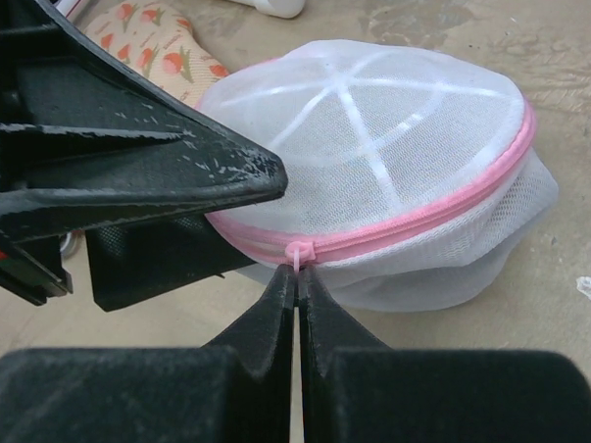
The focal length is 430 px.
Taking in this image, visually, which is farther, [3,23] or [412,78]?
[412,78]

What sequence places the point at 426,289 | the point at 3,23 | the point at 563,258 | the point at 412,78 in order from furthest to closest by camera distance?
the point at 563,258
the point at 426,289
the point at 412,78
the point at 3,23

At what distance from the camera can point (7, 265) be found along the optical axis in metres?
0.13

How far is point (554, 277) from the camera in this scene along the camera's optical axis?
0.764ft

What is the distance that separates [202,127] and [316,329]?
79 millimetres

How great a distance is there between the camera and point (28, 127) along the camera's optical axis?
0.369 ft

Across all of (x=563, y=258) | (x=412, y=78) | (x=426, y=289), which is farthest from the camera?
(x=563, y=258)

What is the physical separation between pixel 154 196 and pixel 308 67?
0.11 m

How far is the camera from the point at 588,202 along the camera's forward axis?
241mm

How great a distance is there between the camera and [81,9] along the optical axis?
60.1cm

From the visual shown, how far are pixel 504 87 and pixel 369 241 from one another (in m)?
0.09

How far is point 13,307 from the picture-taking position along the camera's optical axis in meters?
0.42

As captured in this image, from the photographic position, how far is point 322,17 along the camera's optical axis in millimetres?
398

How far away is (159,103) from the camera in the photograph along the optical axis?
13.6cm

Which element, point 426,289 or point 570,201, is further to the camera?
point 570,201

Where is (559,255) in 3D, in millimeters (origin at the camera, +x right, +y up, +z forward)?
(149, -19, 236)

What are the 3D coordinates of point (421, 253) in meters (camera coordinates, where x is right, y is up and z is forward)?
(0.045, -0.011, 0.152)

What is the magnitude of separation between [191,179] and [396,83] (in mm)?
96

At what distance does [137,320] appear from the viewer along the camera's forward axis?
1.134 feet

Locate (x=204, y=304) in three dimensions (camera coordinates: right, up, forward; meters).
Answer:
(-0.069, -0.063, 0.324)

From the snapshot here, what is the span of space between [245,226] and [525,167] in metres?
0.11

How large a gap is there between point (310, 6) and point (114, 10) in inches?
9.99

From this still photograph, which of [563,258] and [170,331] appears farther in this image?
[170,331]
